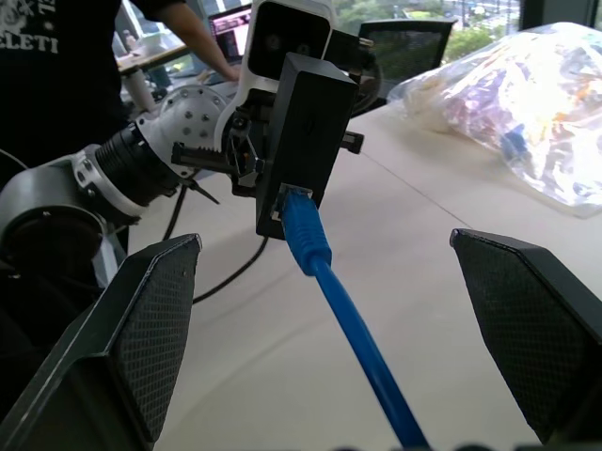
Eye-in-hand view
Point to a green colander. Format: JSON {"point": null}
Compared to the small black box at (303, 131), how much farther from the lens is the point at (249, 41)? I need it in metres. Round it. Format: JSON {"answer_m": 0.05}
